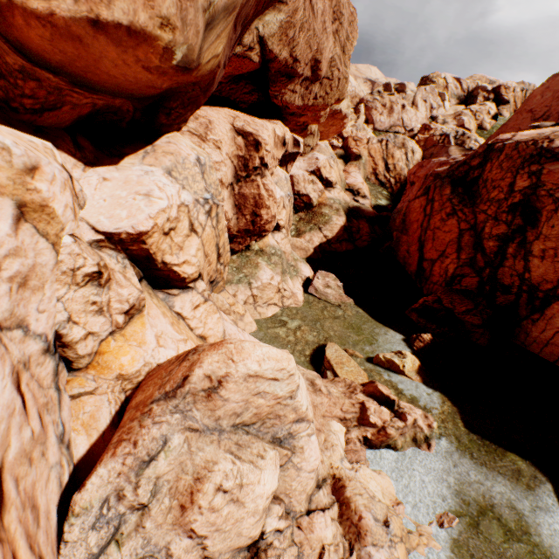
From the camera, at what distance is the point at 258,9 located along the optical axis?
10.4m

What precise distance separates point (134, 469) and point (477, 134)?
75.5m

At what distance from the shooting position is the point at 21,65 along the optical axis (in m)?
6.25

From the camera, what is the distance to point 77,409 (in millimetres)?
7180

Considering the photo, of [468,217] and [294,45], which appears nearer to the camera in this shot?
[294,45]

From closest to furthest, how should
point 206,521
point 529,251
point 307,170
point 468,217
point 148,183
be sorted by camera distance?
1. point 206,521
2. point 148,183
3. point 529,251
4. point 468,217
5. point 307,170

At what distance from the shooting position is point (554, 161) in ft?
51.3

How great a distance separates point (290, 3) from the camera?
16.0 m

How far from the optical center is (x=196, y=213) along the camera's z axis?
1049cm

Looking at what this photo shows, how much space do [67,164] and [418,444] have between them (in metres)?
16.1

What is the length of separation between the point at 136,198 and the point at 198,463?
24.3ft

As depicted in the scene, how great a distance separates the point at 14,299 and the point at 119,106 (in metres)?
7.44

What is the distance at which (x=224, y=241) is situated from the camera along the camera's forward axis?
13.8 meters

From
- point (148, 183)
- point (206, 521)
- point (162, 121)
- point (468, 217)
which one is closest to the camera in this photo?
point (206, 521)

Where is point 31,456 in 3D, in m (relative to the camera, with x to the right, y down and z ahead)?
(-4.56, 3.25, 5.13)

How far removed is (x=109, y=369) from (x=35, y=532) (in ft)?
12.1

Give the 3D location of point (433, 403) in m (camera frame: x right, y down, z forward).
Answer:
(7.41, 5.94, 13.44)

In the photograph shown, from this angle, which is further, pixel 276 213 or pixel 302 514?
pixel 276 213

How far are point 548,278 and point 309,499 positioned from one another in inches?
703

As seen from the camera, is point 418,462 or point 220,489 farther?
point 418,462

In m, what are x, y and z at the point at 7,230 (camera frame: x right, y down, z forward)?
(-5.39, -0.98, 5.54)

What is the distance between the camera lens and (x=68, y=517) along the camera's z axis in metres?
5.18

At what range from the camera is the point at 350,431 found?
434 inches
